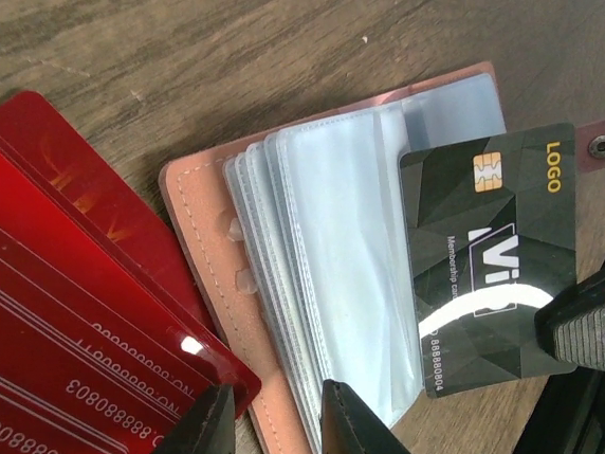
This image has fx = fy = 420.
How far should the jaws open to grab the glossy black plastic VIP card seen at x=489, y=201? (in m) 0.054 m
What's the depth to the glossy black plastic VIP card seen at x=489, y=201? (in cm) 12.8 cm
